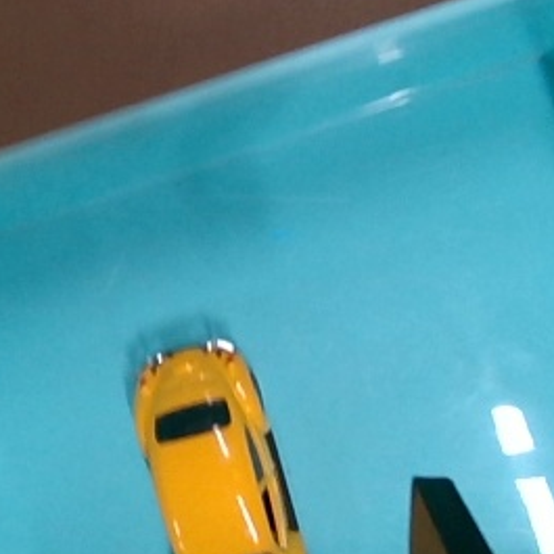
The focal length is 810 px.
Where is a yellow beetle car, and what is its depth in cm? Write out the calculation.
Location: (201, 427)
Endpoints: (161, 509), (283, 477)
Apparent size = sqrt((283 - 161)^2 + (509 - 477)^2) = 126 px
Physical size: about 4.5 cm
Distance from the camera = focal length * physical size / apparent size = 810 * 4.5 / 126 = 28.9 cm
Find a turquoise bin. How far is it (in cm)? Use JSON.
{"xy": [500, 228], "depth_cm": 30.0}
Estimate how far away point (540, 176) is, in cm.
29.9
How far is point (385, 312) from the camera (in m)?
0.303
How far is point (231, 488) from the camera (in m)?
0.277
